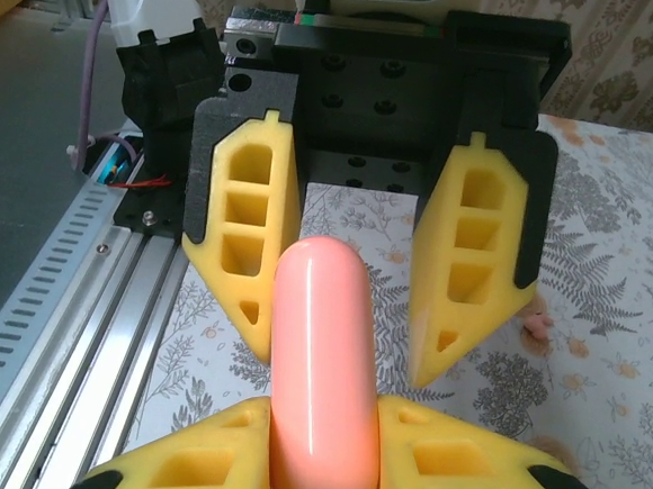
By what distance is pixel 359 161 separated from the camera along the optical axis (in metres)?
0.159

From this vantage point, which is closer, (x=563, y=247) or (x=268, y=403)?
(x=268, y=403)

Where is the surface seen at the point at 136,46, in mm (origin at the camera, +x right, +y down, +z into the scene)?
(-151, -158, 347)

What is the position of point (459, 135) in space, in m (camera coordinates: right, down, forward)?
(0.035, -0.028, 0.116)

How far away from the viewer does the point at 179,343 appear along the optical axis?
347 mm

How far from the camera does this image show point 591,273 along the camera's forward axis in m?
0.460

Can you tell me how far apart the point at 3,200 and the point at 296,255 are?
0.449 metres

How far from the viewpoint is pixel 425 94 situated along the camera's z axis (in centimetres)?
12.7

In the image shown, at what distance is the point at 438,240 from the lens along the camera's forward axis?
11.3 cm

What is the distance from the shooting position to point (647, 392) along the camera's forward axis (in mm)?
377

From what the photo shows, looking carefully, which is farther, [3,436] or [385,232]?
[385,232]

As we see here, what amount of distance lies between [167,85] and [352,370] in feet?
1.161

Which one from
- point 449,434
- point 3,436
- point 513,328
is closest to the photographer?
point 449,434

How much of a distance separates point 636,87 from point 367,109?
0.761m

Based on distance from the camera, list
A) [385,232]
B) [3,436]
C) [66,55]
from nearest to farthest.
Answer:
[3,436] → [385,232] → [66,55]

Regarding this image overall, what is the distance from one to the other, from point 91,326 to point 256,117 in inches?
11.98

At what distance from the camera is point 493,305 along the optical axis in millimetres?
109

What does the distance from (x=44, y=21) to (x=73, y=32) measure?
0.052 meters

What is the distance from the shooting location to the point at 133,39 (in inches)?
13.61

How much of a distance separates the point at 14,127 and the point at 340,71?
20.19 inches

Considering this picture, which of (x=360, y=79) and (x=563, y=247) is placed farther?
(x=563, y=247)

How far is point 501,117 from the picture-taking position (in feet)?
0.386

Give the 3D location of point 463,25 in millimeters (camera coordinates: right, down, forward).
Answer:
(37, -60, 121)
